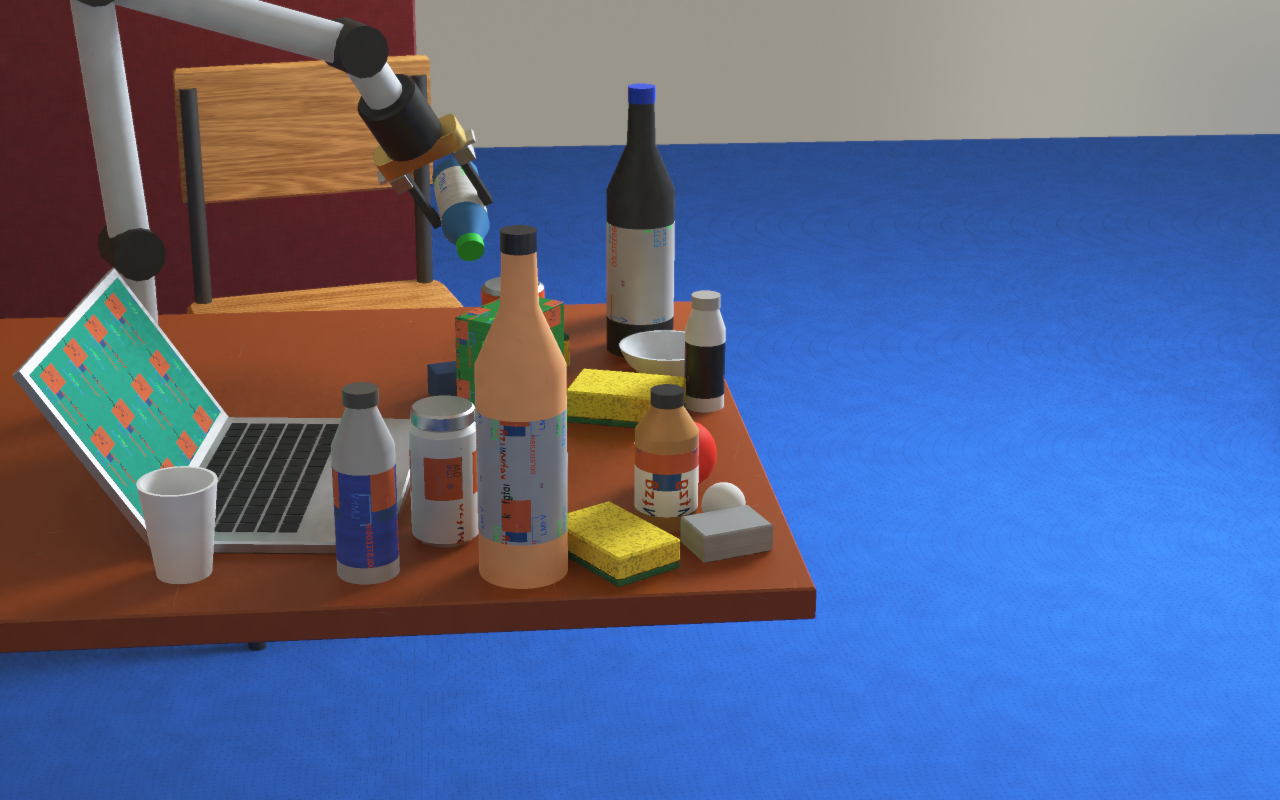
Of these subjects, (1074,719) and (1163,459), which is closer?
(1074,719)

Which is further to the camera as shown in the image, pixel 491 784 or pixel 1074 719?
pixel 1074 719

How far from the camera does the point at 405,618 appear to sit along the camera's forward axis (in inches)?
63.49

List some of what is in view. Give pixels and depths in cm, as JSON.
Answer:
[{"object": "bottle", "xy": [364, 490], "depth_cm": 161.4}]

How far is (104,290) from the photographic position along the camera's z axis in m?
1.878

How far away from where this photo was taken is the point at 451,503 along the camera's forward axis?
1.694 metres

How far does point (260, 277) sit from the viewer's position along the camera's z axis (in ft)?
11.936

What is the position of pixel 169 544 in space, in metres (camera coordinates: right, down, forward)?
(-0.392, 0.120, 1.624)

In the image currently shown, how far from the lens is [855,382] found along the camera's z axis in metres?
4.277

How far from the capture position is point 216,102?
3.166 metres

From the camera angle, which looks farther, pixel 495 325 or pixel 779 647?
pixel 779 647

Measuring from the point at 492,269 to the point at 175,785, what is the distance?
2538 mm

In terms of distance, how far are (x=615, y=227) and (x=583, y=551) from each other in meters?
0.579

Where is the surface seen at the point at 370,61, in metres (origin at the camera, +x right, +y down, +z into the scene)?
(-0.273, -0.343, 1.974)

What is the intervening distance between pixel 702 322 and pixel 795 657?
1.186 meters

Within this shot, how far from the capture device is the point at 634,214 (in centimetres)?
213.6

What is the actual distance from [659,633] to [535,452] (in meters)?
1.589

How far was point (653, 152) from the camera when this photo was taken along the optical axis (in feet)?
7.012
